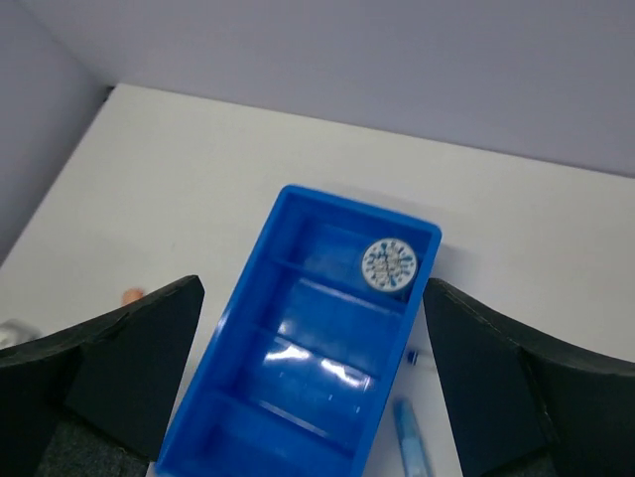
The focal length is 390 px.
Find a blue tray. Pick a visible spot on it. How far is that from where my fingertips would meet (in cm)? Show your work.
Where the fingertips would meet: pixel (310, 285), depth ≈ 14.9 cm
Blue tray: pixel (285, 397), depth ≈ 46.3 cm
Ahead = object depth - fingertip depth = 46.3 - 14.9 = 31.4 cm
Right of the fingertips ≈ -4.3 cm
Down from the fingertips ≈ 17.5 cm
Distance = sqrt(ahead^2 + right^2 + down^2) = sqrt(31.4^2 + (-4.3)^2 + 17.5^2) = 36.2 cm
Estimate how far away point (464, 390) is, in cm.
10.5
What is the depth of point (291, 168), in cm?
58.7
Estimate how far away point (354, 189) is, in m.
0.551
